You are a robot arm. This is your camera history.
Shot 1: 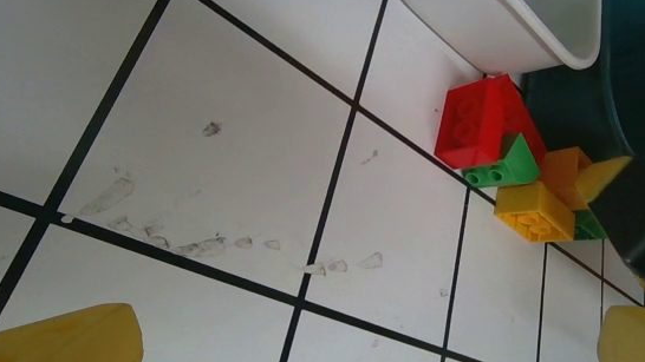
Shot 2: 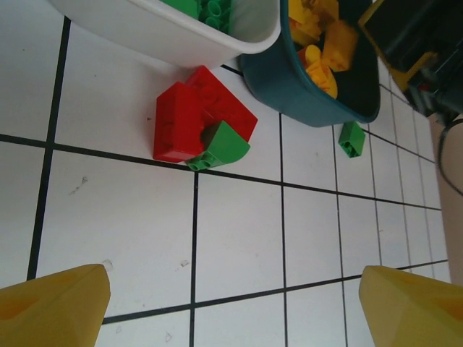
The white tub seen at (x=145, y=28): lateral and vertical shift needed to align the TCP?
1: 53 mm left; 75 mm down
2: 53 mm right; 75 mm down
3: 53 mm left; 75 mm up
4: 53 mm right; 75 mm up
3: 53 mm left; 75 mm up
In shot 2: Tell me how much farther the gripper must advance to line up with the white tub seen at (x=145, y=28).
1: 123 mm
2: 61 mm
1: 123 mm
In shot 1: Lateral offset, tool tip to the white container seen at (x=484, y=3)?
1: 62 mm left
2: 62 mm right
2: 62 mm right
